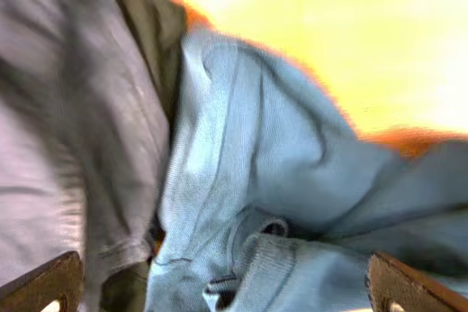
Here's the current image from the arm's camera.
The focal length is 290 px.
How far in the gripper's pointing direction does the pale blue cloth at (292, 198) lie beyond the fingertips?
[A] 5.7 cm
[B] 10.9 cm
[C] 20.9 cm
[B] 10.9 cm
Do we move right or left to line up with the pale blue cloth at (292, 198)?
[A] left
[B] right
[B] right
